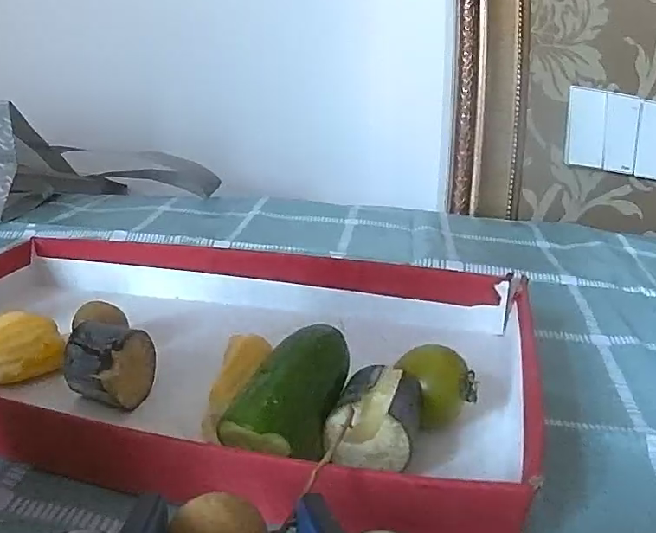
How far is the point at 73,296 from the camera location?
393 millimetres

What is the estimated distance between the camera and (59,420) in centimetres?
20.7

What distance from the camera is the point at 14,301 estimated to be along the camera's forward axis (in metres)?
0.377

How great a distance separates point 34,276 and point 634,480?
37.6cm

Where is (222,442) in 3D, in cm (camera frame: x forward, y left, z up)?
(21.9, 3.6, -6.2)

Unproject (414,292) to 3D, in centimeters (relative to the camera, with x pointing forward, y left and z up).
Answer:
(36.6, -5.0, -1.4)

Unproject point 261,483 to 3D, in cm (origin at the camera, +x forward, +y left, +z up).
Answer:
(19.7, 2.0, -6.9)

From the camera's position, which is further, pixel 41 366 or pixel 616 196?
pixel 616 196

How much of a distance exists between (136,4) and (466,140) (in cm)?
45.2

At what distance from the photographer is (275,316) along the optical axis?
1.216 ft

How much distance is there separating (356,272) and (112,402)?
16.4cm

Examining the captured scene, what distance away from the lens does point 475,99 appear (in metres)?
0.674

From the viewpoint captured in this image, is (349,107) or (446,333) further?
(349,107)

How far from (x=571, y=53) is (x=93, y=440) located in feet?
2.124

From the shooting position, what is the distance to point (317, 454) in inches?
8.77

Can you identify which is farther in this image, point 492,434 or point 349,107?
point 349,107

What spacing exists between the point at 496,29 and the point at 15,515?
643mm

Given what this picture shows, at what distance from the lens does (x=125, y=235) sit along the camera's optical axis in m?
0.507

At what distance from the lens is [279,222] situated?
0.573m

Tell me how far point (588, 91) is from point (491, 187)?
6.36 inches

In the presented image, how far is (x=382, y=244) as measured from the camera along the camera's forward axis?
535mm

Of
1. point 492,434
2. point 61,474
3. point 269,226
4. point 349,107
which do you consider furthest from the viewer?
point 349,107

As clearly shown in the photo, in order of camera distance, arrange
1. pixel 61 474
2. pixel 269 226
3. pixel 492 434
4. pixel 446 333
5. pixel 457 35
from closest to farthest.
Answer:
pixel 61 474, pixel 492 434, pixel 446 333, pixel 269 226, pixel 457 35
